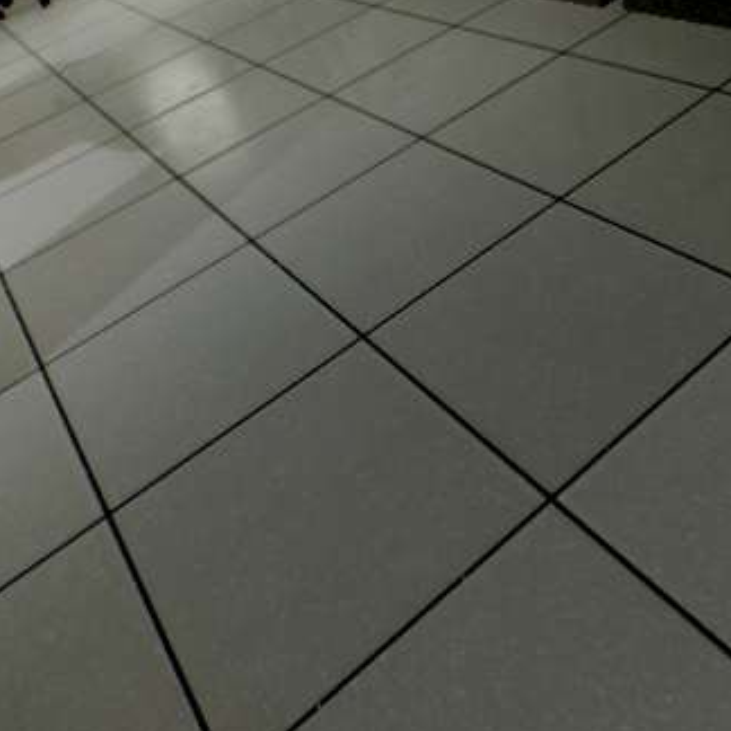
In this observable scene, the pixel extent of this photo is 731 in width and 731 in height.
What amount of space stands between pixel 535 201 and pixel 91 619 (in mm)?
1063

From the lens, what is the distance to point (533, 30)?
6.70ft

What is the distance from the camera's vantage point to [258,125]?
2.15 meters

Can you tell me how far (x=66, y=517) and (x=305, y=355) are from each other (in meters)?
0.46

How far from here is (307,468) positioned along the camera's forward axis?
1.16m

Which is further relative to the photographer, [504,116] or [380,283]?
[504,116]

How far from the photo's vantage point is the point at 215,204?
188 centimetres

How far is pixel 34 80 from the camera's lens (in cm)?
316

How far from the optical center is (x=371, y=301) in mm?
1396

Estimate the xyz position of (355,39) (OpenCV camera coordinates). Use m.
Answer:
(-0.03, -1.12, 2.42)

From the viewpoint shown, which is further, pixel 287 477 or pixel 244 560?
pixel 287 477

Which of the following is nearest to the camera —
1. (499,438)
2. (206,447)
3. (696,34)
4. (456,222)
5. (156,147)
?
(499,438)

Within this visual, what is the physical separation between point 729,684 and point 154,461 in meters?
0.93

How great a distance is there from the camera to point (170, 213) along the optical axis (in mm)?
1919

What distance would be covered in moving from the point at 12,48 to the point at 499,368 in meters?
3.52

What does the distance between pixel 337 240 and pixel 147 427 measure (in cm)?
55

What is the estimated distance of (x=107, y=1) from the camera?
12.7 feet

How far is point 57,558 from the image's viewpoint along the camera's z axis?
1.21 meters

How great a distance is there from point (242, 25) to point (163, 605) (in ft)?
8.18

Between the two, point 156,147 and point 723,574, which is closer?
point 723,574

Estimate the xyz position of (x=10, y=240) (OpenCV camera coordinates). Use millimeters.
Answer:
(-946, -351, 2095)

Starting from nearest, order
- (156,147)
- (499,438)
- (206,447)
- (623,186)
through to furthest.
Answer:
(499,438) → (206,447) → (623,186) → (156,147)

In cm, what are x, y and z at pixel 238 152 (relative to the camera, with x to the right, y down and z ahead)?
(-35, -61, 206)
